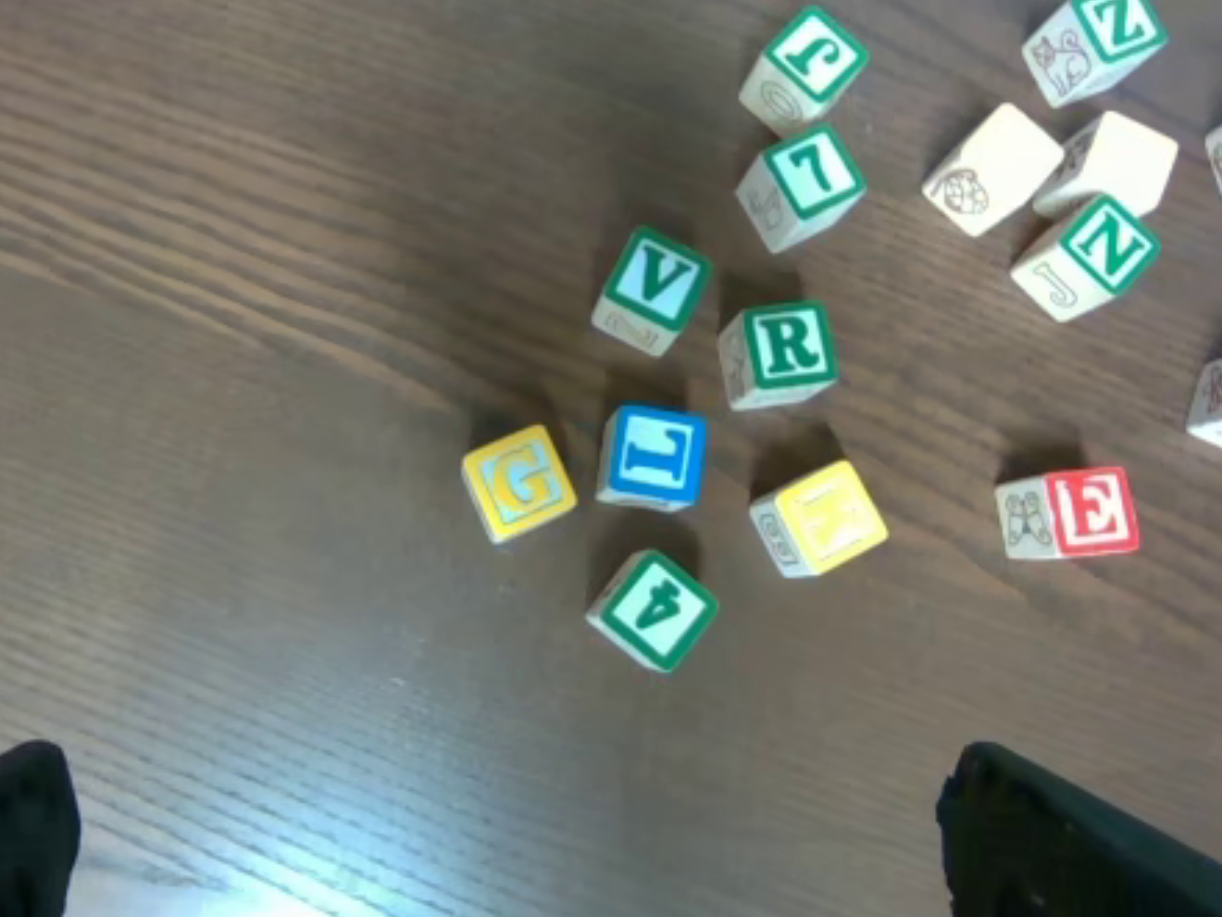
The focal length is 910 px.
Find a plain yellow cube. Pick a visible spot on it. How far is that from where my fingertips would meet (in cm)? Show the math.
Where the fingertips would meet: at (490, 799), depth ≈ 9.5 cm
Plain yellow cube: at (823, 521), depth ≈ 30.6 cm
Forward = object depth − fingertip depth = 30.6 − 9.5 = 21.1 cm
Right of the fingertips ≈ 11.1 cm
Down from the fingertips ≈ -2.0 cm
Straight-line distance = √(forward² + right² + down²) = √(21.1² + 11.1² + (-2.0)²) = 23.9 cm
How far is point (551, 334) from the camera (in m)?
0.342
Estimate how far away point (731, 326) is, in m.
0.329
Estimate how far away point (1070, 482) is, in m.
0.311
